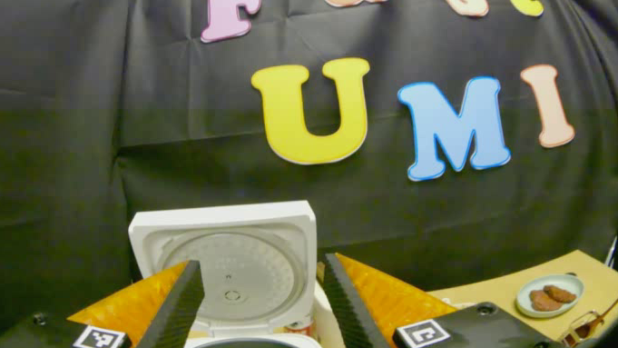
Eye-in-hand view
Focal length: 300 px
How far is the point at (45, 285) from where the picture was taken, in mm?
527 mm.
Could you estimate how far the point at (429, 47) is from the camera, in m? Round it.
0.81 m.
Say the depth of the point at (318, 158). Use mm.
859 mm.
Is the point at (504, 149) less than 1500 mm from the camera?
Yes.
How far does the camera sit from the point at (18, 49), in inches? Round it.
17 in.
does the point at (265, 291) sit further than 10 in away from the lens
Yes.
